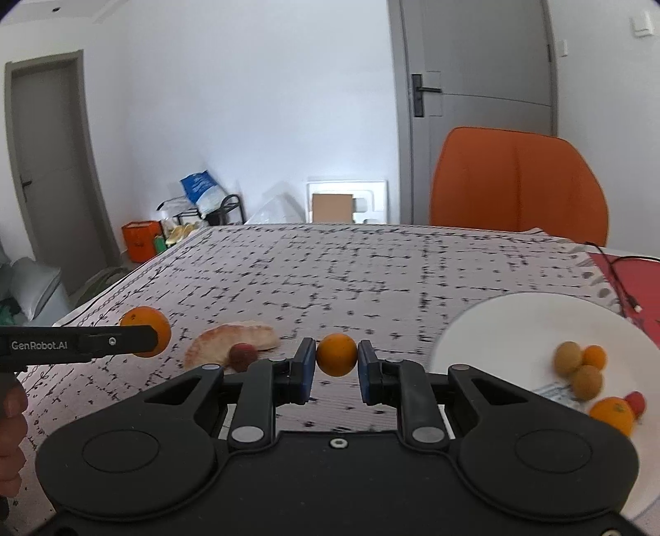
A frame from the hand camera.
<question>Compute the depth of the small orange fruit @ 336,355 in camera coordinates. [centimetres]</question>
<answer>~12.5 centimetres</answer>
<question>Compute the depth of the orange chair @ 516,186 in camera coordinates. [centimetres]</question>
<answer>~63.2 centimetres</answer>
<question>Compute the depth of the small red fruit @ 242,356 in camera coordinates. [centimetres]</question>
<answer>~22.7 centimetres</answer>
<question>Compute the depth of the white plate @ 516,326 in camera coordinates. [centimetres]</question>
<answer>~21.6 centimetres</answer>
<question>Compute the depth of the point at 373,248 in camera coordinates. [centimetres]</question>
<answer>~40.9 centimetres</answer>
